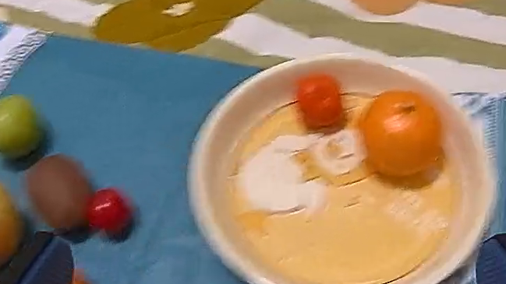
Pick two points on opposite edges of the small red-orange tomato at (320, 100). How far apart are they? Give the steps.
Actual span ~ 4.3 cm
Opposite edges: (320, 72), (320, 131)
Span in the image = 131 - 72 = 59 px
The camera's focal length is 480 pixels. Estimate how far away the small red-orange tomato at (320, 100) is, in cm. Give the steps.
Depth = focal length * actual span / span in the image = 480 * 4.3 / 59 = 35.0 cm
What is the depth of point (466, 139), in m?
0.318
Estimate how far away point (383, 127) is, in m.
0.306
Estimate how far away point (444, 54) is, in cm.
67.0
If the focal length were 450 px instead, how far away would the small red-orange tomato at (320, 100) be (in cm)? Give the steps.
Depth = focal length * actual span / span in the image = 450 * 4.3 / 59 = 32.8 cm
